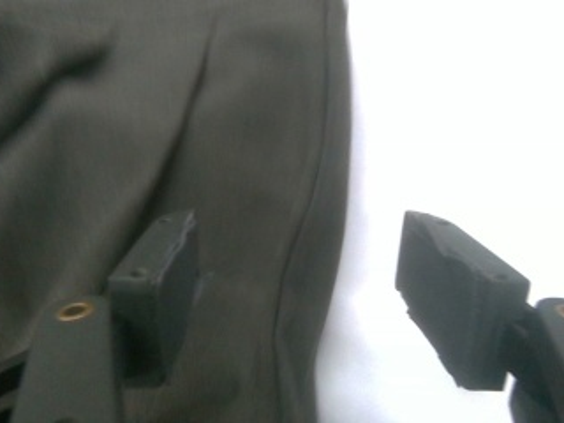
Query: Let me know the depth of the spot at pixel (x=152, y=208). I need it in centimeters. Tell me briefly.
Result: From the lens, the spot at pixel (x=152, y=208) is about 19 cm away.
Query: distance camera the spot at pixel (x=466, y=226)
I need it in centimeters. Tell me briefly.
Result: The spot at pixel (x=466, y=226) appears at a camera distance of 17 cm.
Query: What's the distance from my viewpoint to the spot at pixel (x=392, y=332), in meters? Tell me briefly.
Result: The depth of the spot at pixel (x=392, y=332) is 0.16 m.
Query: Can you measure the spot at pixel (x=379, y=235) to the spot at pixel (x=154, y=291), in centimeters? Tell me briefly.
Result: Between the spot at pixel (x=379, y=235) and the spot at pixel (x=154, y=291), the distance is 13 cm.
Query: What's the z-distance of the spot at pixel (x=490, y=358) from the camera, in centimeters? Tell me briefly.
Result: In this image, the depth of the spot at pixel (x=490, y=358) is roughly 7 cm.
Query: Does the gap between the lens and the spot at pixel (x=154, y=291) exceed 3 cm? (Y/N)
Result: Y
